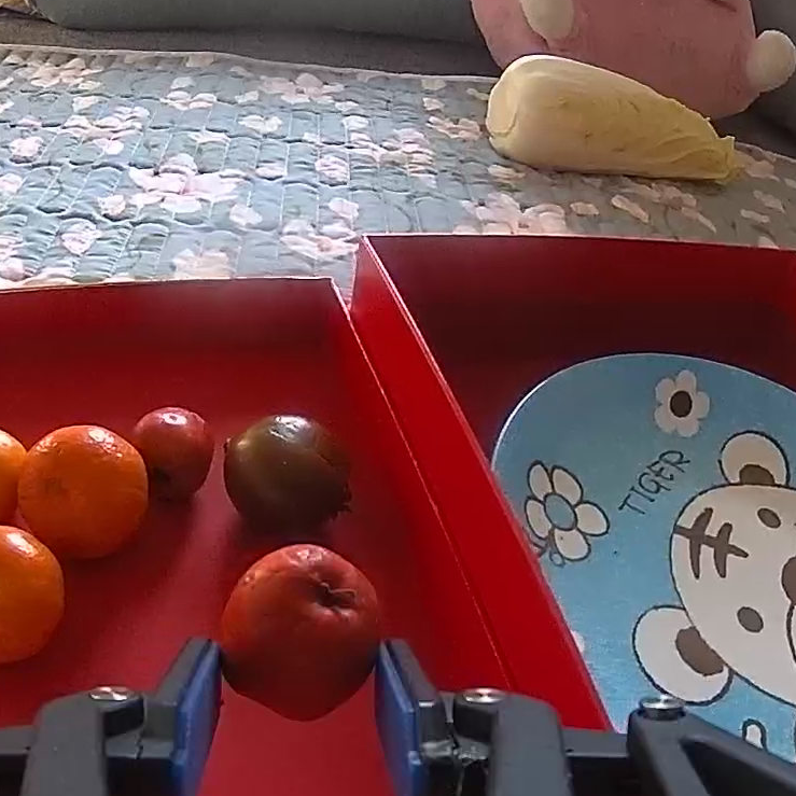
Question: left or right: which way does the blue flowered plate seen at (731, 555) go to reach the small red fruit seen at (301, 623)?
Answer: left

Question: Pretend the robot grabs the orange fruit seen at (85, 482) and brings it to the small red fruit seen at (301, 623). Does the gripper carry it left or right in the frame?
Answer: right

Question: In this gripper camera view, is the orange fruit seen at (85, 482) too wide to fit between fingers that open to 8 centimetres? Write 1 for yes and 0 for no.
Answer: 0

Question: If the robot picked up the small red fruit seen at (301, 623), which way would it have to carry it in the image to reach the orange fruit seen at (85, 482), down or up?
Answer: up

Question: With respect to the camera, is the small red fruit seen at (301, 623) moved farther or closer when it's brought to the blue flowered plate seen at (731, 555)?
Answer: farther

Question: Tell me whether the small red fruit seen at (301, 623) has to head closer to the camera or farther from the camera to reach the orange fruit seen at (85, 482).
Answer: farther

